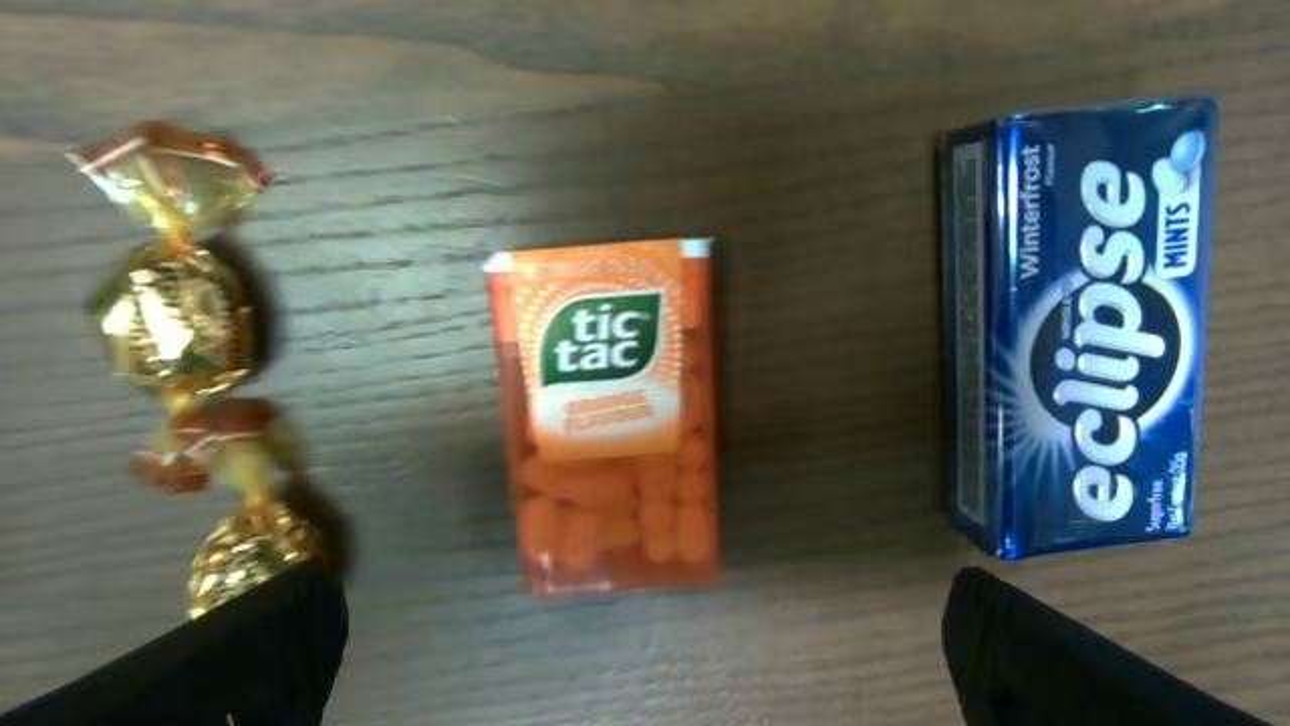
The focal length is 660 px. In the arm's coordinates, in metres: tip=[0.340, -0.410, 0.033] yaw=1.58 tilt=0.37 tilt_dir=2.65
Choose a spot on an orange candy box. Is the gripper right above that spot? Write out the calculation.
Orange candy box: pixel (603, 420)
Going straight down, the gripper lands at: (618, 545)
Gap right in the picture ≈ -0.003 m
Gap up in the picture ≈ 0.023 m
Picture right, in the arm's axes = (cos(yaw), sin(yaw)) = (cos(1.58), sin(1.58)) = (-0.009, 1.000)
Picture up, in the arm's axes = (-sin(yaw), cos(yaw)) = (-1.000, -0.009)
Move = gap right × picture right + gap up × picture up = -0.003 × (-0.009, 1.000) + 0.023 × (-1.000, -0.009) = (-0.023, -0.003) m
New position = tip + move = (0.340, -0.410) + (-0.023, -0.003) = (0.317, -0.413) m
Distance to move = √((-0.023)² + (-0.003)²) = 0.023 m
Lined up (within 0.02 m)? 0.023 ≥ 0.02, so no
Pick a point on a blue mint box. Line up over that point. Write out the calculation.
Blue mint box: pixel (1085, 323)
Going straight down, the gripper lands at: (618, 545)
Gap right in the picture ≈ 0.077 m
Gap up in the picture ≈ 0.040 m
Picture right, in the arm's axes = (cos(yaw), sin(yaw)) = (cos(1.58), sin(1.58)) = (-0.009, 1.000)
Picture up, in the arm's axes = (-sin(yaw), cos(yaw)) = (-1.000, -0.009)
Move = gap right × picture right + gap up × picture up = 0.077 × (-0.009, 1.000) + 0.040 × (-1.000, -0.009) = (-0.041, 0.077) m
New position = tip + move = (0.340, -0.410) + (-0.041, 0.077) = (0.299, -0.333) m
Distance to move = √((-0.041)² + 0.077²) = 0.087 m
Lined up before the move (within 0.02 m)? 0.087 ≥ 0.02, so no
